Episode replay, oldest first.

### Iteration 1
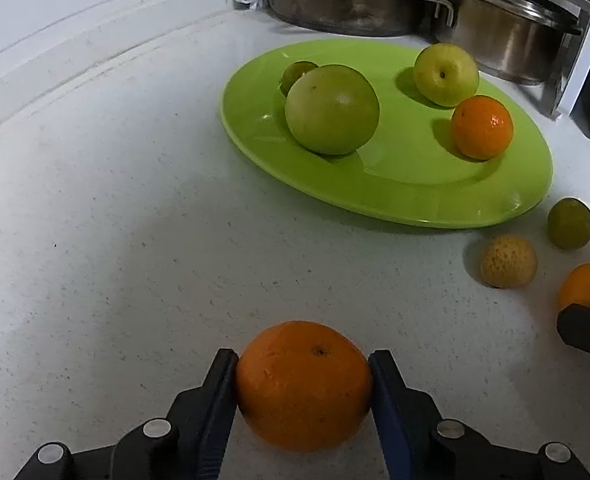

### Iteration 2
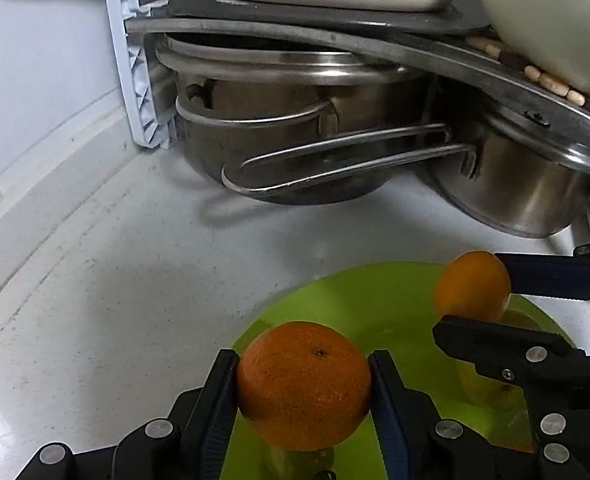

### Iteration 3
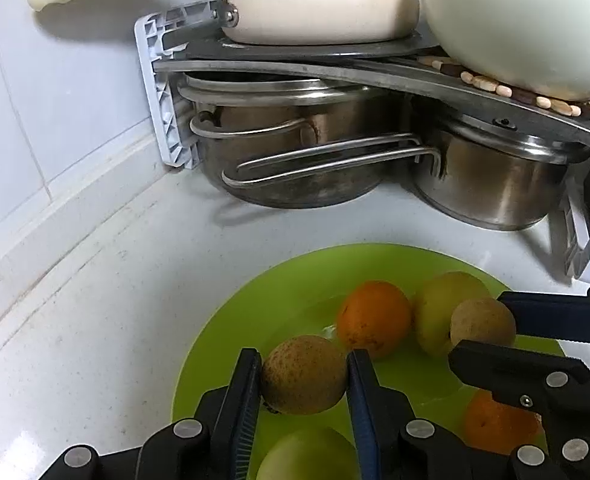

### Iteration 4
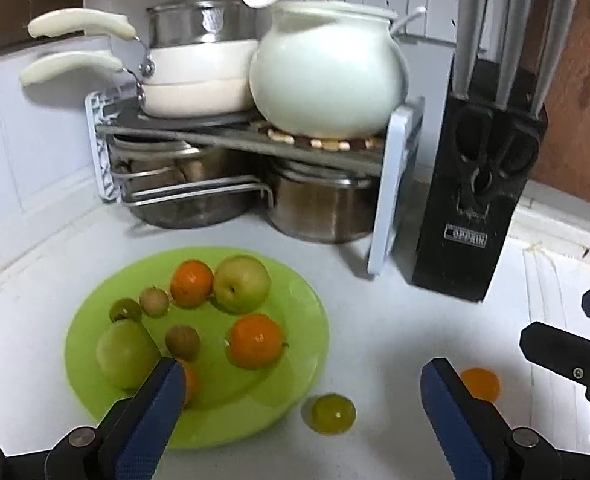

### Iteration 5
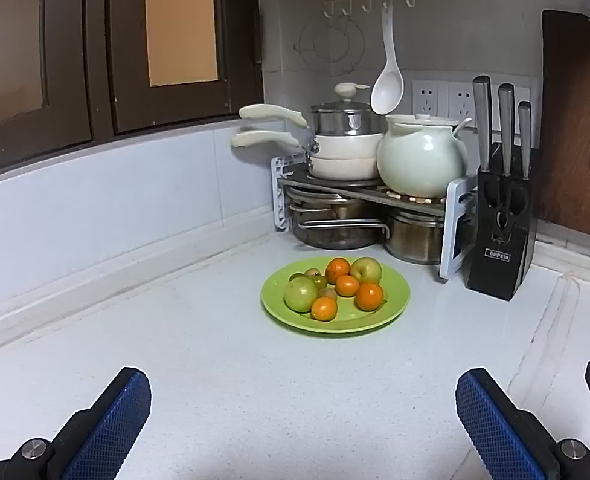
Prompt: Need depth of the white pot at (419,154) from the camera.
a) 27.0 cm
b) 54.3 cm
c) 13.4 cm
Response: b)

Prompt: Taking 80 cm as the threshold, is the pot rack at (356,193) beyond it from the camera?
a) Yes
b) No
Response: b)

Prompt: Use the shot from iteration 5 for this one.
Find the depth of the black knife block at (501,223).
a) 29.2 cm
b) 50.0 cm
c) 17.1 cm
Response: b)

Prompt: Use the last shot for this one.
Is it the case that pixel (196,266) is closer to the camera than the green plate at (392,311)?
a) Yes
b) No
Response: b)

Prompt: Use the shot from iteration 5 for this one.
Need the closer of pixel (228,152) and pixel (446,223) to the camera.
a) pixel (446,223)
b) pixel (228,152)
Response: a)

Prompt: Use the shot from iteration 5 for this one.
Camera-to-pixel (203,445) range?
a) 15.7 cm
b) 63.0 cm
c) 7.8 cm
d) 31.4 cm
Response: d)

